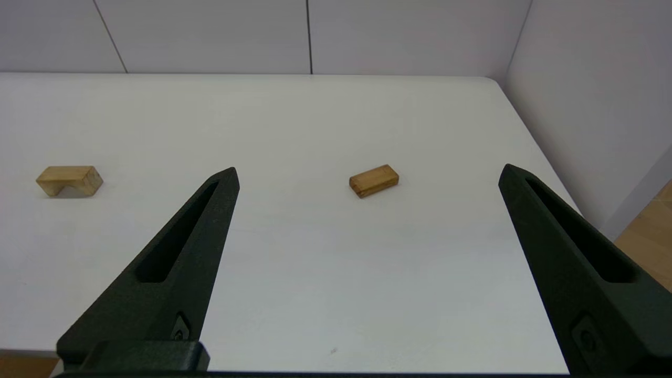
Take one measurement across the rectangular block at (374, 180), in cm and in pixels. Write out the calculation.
True span ≈ 6.4 cm
Endpoints: (351, 189), (396, 173)
Apparent span = sqrt((396 - 351)^2 + (189 - 173)^2) = 48 px
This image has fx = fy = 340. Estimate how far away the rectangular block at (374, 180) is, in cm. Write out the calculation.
Distance = focal length * true span / apparent span = 340 * 6.4 / 48 = 45.3 cm
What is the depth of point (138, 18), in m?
0.650
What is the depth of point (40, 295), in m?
0.340
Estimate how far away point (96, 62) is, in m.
0.719
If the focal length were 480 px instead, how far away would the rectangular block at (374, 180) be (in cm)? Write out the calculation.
Distance = focal length * true span / apparent span = 480 * 6.4 / 48 = 64.0 cm
